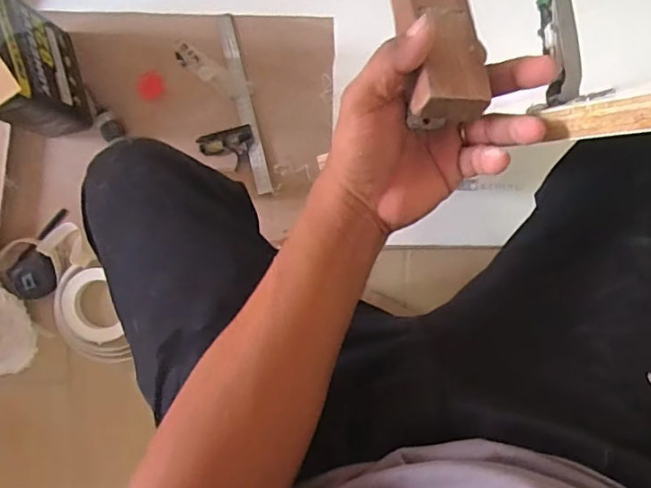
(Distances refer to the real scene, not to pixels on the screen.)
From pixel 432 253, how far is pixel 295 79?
38.9 centimetres

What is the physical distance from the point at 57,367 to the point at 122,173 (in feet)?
2.076

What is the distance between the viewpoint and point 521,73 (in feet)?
1.126

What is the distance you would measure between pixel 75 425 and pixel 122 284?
28.85 inches

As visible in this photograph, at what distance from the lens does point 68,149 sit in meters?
0.973

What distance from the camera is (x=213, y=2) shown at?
937 millimetres

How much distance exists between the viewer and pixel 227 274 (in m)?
0.455

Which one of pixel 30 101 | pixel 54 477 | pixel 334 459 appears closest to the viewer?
pixel 334 459

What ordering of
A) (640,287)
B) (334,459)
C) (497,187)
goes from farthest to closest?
(497,187) → (640,287) → (334,459)

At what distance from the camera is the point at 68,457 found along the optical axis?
1.076 m

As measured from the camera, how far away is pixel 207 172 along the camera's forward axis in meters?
0.564

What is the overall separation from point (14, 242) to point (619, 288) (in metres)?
0.936

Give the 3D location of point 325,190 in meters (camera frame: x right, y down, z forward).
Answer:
(0.001, -0.035, 0.365)

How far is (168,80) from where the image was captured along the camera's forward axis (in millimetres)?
958

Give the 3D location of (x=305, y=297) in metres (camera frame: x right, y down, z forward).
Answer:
(-0.012, 0.035, 0.335)

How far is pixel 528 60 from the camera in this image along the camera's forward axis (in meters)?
0.339

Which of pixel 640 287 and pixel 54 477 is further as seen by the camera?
pixel 54 477

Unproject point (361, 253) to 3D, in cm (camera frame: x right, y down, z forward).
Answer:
(2.6, 0.8, 36.3)

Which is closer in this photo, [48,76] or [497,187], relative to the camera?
[48,76]

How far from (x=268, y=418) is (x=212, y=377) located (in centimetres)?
4.0

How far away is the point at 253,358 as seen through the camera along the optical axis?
0.311 meters

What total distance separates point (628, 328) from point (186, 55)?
2.688 feet

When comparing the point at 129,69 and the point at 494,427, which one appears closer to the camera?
the point at 494,427
